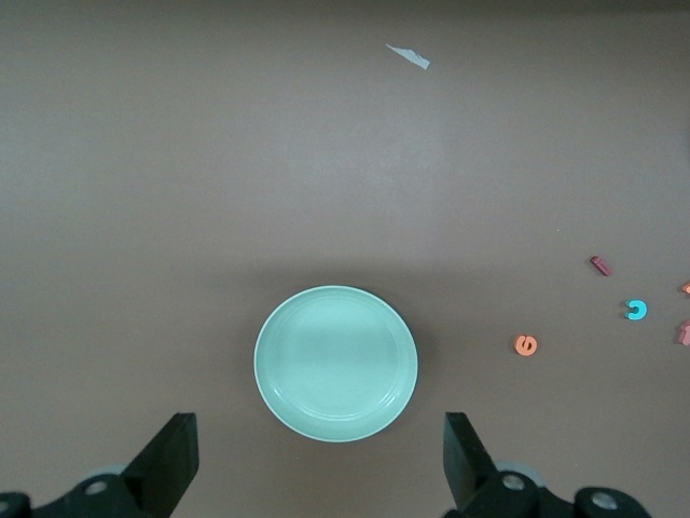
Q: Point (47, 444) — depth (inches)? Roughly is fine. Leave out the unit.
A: 22
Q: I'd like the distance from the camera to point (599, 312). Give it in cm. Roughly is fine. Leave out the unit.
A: 51
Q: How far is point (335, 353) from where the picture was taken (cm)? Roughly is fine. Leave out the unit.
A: 52
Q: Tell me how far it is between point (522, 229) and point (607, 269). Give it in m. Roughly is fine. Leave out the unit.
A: 0.11
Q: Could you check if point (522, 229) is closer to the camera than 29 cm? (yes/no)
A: No
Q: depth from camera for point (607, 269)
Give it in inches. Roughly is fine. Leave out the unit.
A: 20
